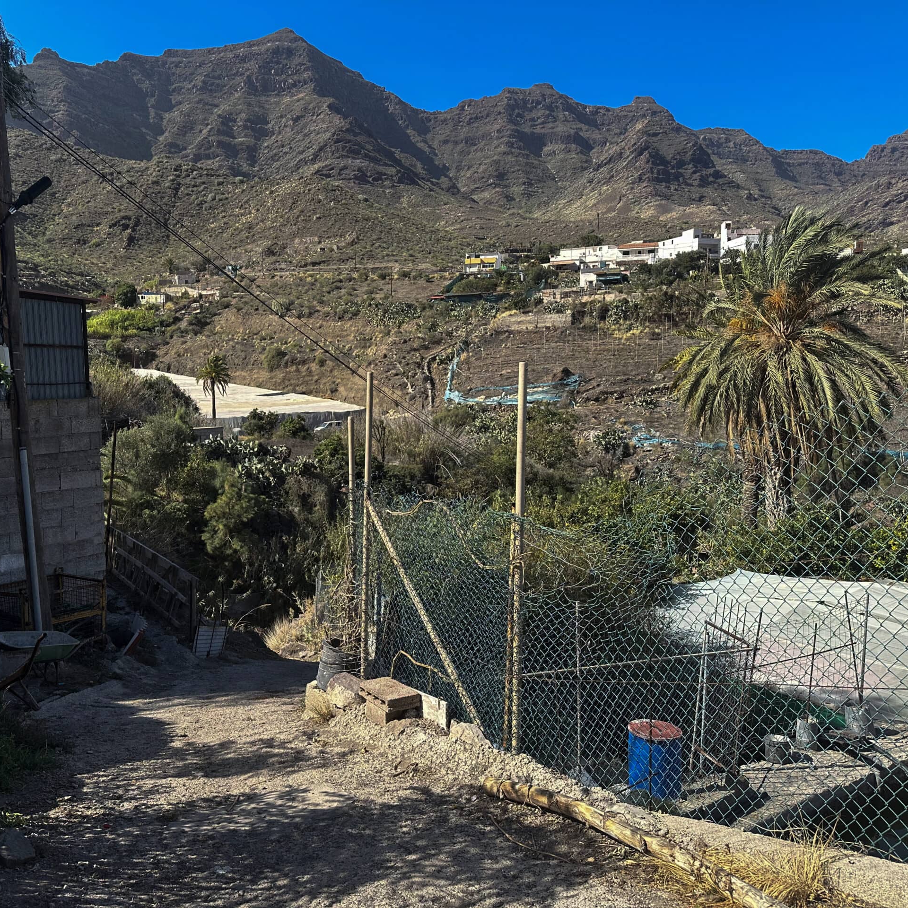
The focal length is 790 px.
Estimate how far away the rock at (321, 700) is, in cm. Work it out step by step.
Edge pixels: (314, 680), (314, 718)
True span ≈ 34.9 cm
Span in the image = 718 - 680 = 38 px
Distance = focal length × true span / span in the image = 790 × 34.9 / 38 = 725.6 cm
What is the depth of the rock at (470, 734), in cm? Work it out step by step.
Edge pixels: (449, 730), (490, 741)
True span ≈ 30.0 cm
Span in the image = √((490 - 449)² + (741 - 730)²) = 42 px
Distance = focal length × true span / span in the image = 790 × 30.0 / 42 = 564.3 cm
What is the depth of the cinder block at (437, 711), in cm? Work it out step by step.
Edge pixels: (421, 693), (447, 730)
True span ≈ 33.7 cm
Span in the image = √((447 - 421)² + (730 - 693)²) = 45 px
Distance = focal length × true span / span in the image = 790 × 33.7 / 45 = 591.6 cm
